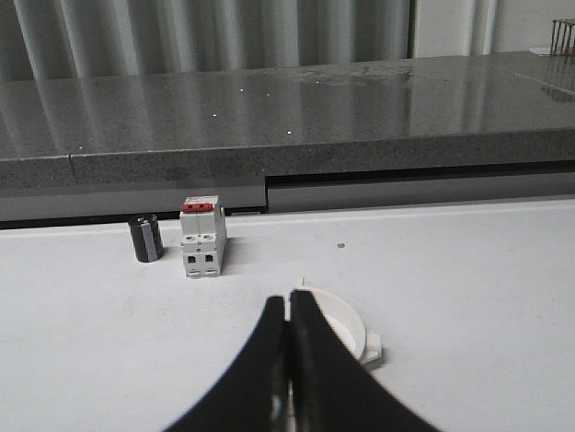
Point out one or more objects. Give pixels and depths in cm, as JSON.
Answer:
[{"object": "dark cylinder", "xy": [144, 239], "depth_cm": 47.8}, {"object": "red switch", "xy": [202, 235], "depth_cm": 45.5}]

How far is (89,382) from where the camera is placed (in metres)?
0.35

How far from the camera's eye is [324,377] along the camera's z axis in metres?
0.08

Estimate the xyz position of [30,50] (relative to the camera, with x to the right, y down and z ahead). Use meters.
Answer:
(-0.594, -0.383, 1.045)

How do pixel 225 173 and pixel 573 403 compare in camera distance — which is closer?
pixel 573 403

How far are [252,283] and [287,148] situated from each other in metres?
0.17

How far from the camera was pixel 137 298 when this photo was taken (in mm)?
438

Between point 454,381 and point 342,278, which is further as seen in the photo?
point 342,278

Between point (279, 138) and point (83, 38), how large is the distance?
0.74 m

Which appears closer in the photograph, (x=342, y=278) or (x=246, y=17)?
(x=342, y=278)

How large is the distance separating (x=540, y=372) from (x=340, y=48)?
86.8cm

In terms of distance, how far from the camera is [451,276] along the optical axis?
1.453 ft

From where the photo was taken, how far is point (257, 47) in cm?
106.1

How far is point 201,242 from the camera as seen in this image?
1.464ft

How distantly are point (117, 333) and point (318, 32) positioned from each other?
87.1cm

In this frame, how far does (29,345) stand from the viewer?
388mm

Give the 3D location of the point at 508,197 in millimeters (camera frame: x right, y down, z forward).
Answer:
(282, -24, 584)

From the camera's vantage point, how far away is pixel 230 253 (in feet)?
1.64
